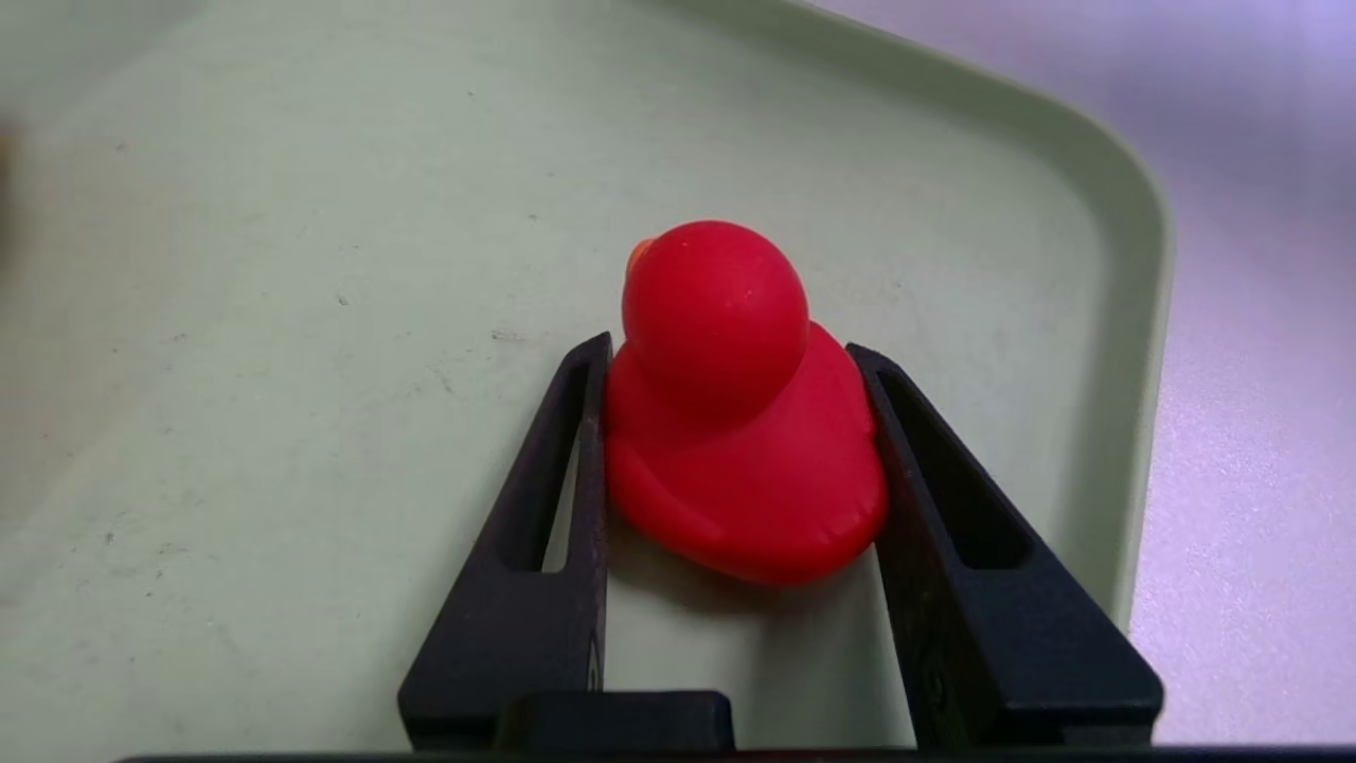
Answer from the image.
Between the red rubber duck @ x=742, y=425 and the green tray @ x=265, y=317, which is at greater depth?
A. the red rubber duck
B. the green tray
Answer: B
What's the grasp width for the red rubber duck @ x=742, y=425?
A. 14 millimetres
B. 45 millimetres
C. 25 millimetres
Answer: B
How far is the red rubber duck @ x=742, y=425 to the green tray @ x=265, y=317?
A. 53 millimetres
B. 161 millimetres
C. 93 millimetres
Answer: C
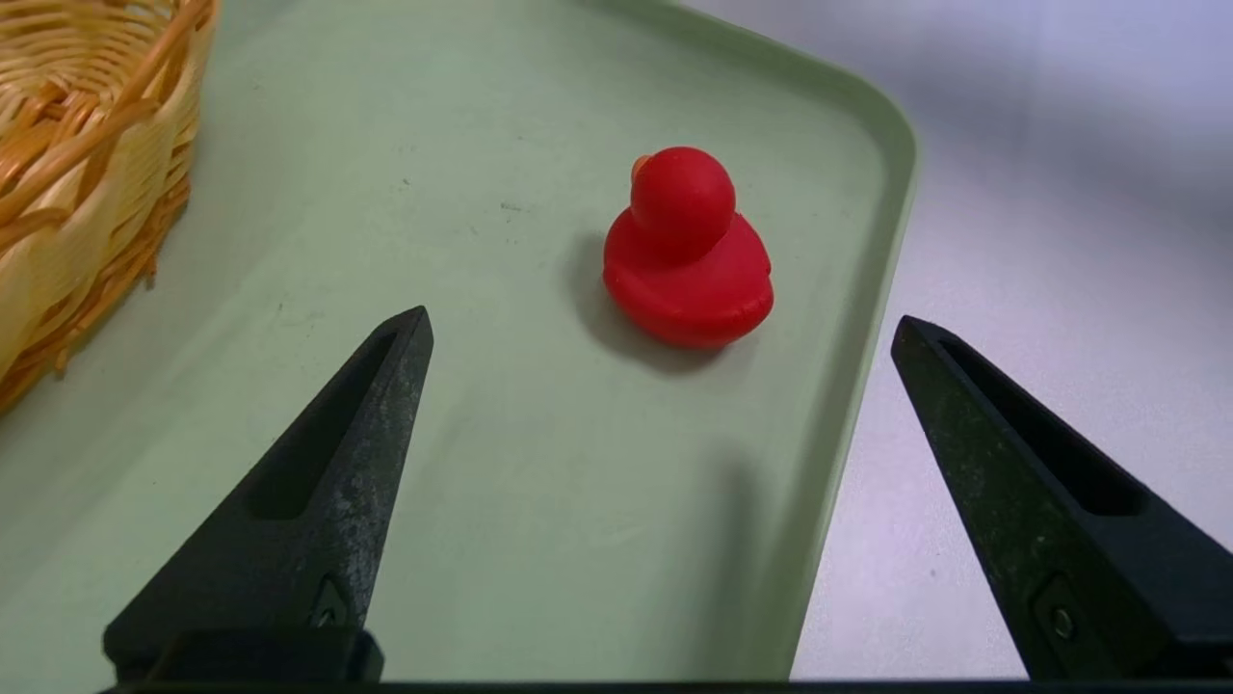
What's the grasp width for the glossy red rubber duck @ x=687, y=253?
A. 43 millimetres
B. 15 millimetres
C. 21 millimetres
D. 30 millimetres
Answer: A
